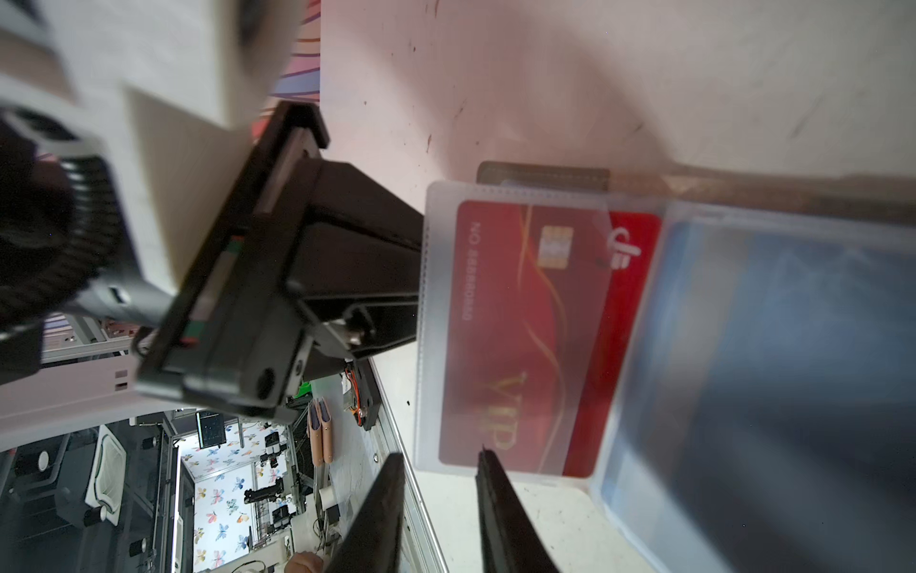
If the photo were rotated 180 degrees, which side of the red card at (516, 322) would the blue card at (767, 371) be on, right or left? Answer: Left
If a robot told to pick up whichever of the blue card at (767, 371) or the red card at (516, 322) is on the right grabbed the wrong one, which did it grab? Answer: The red card
